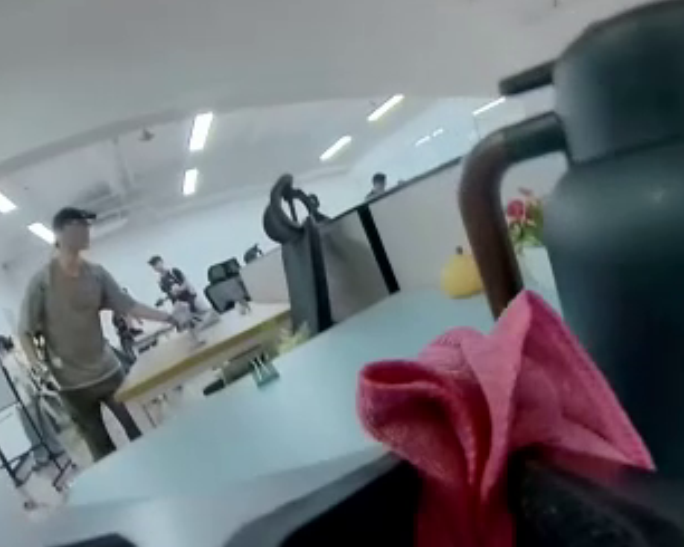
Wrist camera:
In terms of distance to the camera, between the cloth at 495,400 and pixel 202,407 the larger belongs to pixel 202,407.
Between pixel 336,72 and pixel 197,52, the one that comes first in depth is pixel 197,52.
The scene depth at pixel 318,14 is 2.71 m.
